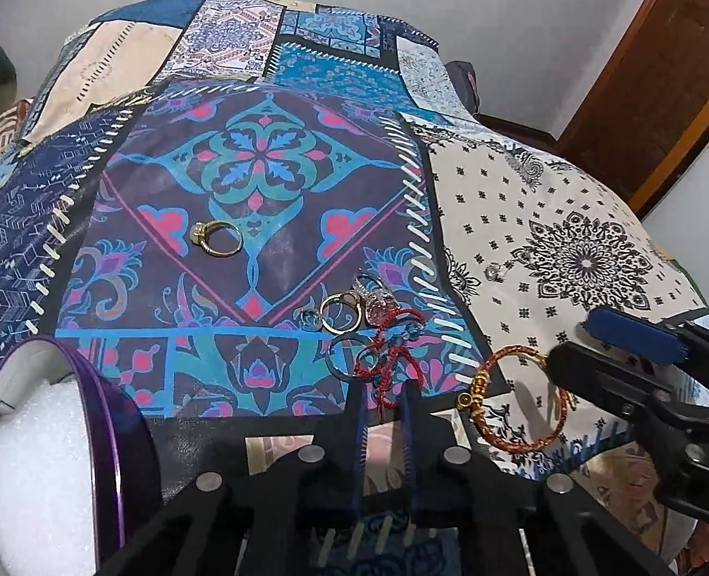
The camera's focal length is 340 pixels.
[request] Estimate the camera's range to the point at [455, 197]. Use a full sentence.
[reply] The range from the camera to the point at [455, 197] is 20.6 centimeters.
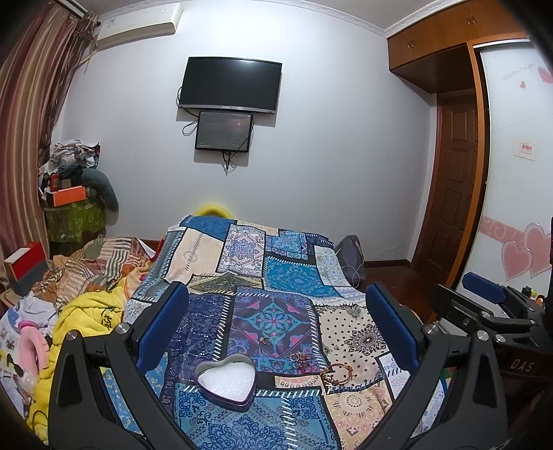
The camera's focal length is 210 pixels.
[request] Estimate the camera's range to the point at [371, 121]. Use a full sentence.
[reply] The range from the camera to the point at [371, 121] is 160.0 centimeters.
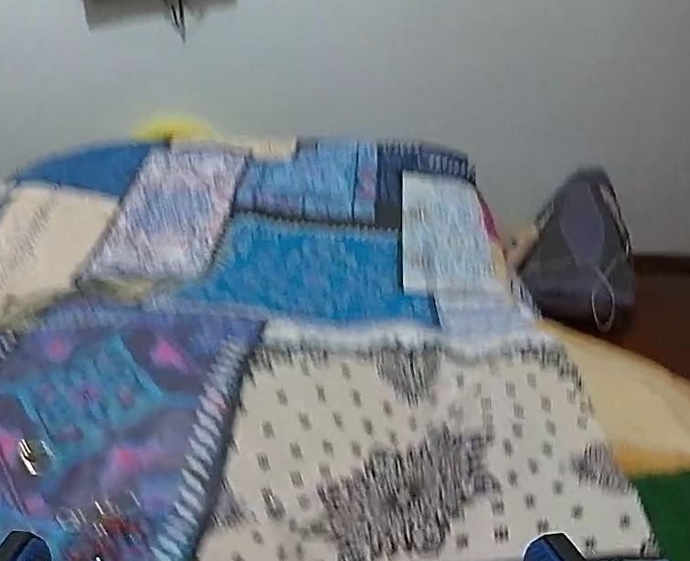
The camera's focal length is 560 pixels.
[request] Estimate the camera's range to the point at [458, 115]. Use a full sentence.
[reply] The range from the camera to the point at [458, 115] is 152.3 centimeters.
